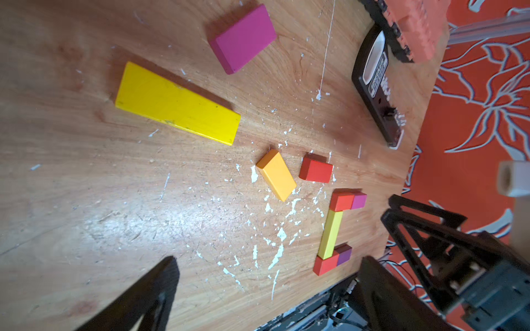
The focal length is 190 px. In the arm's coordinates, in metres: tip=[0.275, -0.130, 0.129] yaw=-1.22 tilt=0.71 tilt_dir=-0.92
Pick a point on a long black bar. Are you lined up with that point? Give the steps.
Long black bar: at (376, 83)
Going straight down, the gripper lands at: (193, 190)
Offset right in the picture ≈ 0.318 m
Offset up in the picture ≈ 0.105 m
Picture right, in the arm's axes = (cos(yaw), sin(yaw)) = (cos(-1.22), sin(-1.22)) = (0.344, -0.939)
Picture up, in the arm's axes = (-sin(yaw), cos(yaw)) = (0.939, 0.344)
Move = offset right × picture right + offset up × picture up = 0.318 × (0.344, -0.939) + 0.105 × (0.939, 0.344) = (0.208, -0.262) m
Goal = tip + move = (0.275, -0.130) + (0.208, -0.262) = (0.483, -0.392) m
Length of the move = √(0.208² + (-0.262)²) = 0.335 m
Lined up (within 0.02 m)? 0.335 ≥ 0.02, so no
